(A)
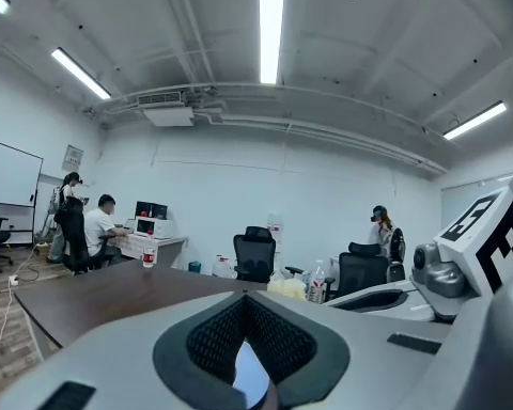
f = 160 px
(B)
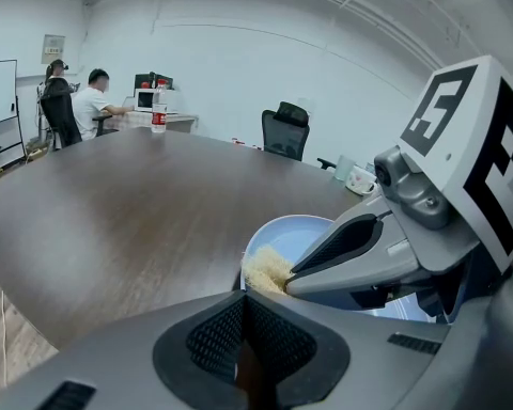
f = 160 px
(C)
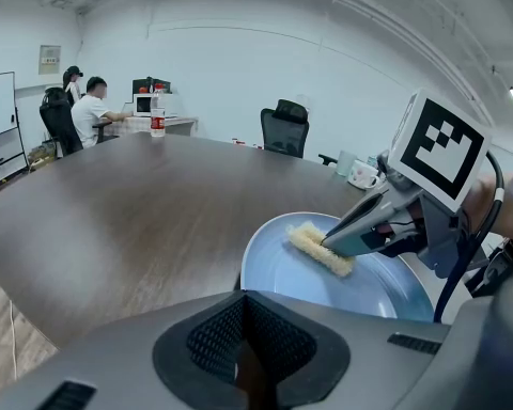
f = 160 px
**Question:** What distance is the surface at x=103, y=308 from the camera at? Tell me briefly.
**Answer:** The surface at x=103, y=308 is at a depth of 0.09 meters.

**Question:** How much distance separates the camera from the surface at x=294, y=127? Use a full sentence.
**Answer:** The camera sees the surface at x=294, y=127 at a depth of 1.57 meters.

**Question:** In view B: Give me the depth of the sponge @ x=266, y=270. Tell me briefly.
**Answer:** The sponge @ x=266, y=270 lies at roughly 0.13 meters from the camera.

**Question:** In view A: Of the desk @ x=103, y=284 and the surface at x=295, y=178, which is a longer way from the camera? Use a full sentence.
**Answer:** Measured from the camera, the farther of the desk @ x=103, y=284 and the surface at x=295, y=178 is the surface at x=295, y=178.

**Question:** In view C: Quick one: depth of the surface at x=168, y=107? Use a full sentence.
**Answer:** Seen from the camera, the surface at x=168, y=107 lies at a depth of 1.59 meters.

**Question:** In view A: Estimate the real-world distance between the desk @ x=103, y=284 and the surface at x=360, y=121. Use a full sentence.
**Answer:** The real-world distance between the desk @ x=103, y=284 and the surface at x=360, y=121 is approximately 4.47 meters.

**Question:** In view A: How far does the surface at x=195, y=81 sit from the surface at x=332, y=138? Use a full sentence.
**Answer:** The distance of the surface at x=332, y=138 from the surface at x=195, y=81 is about 2.85 meters.

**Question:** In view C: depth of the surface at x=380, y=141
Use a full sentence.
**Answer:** Relative to the camera, the surface at x=380, y=141 sits at a depth of 2.47 meters.

